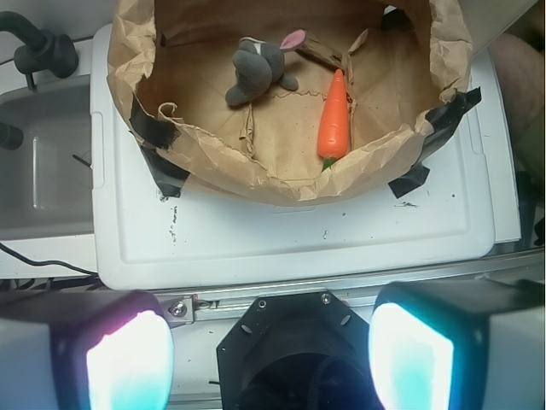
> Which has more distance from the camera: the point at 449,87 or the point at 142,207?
the point at 142,207
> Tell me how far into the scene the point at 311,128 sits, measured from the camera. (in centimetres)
29.6 cm
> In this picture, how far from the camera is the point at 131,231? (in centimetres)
29.1 cm
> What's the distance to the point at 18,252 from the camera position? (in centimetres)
30.0 cm
